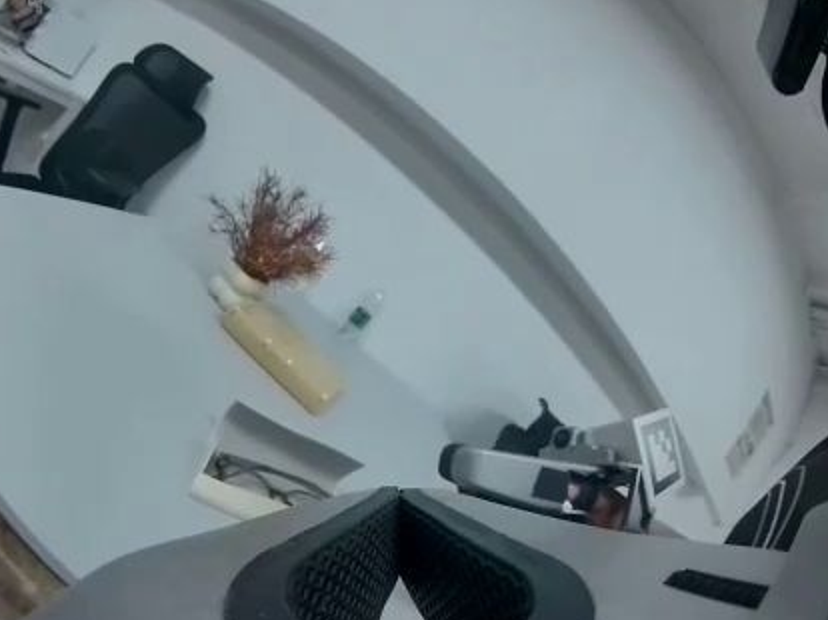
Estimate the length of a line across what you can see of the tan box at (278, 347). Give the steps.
True size ≈ 21.9 cm
Opposite edges: (239, 308), (333, 402)
Size in the image = √((333 - 239)² + (402 - 308)²) = 133 px
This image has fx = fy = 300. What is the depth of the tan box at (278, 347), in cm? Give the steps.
Distance from the camera = focal length × true size / size in the image = 300 × 21.9 / 133 = 49.4 cm
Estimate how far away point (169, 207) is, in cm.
95.1
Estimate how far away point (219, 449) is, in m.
0.27
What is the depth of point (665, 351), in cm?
100.2
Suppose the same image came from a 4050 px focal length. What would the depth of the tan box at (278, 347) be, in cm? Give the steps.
Distance from the camera = focal length × true size / size in the image = 4050 × 21.9 / 133 = 666.9 cm
